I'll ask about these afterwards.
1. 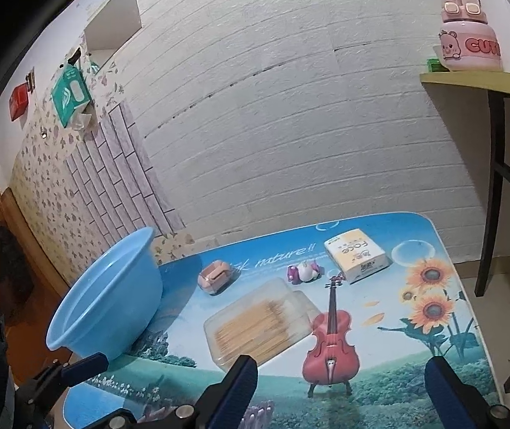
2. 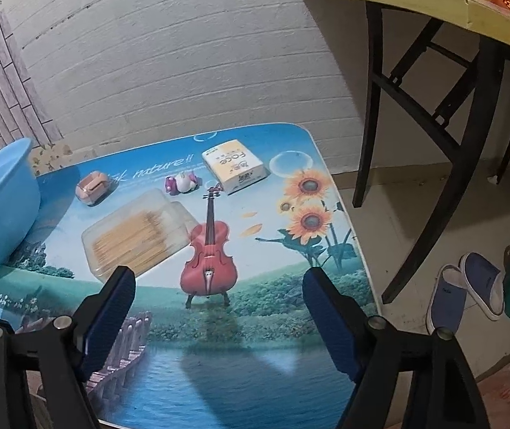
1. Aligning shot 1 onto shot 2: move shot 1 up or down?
up
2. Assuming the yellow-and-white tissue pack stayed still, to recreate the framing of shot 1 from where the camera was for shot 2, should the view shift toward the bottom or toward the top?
toward the top
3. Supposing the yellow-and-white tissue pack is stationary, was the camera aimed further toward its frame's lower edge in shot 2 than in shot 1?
yes
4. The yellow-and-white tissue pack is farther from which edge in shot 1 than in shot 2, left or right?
left
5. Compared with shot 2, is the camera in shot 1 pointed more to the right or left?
left
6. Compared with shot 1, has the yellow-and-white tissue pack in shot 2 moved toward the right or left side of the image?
left
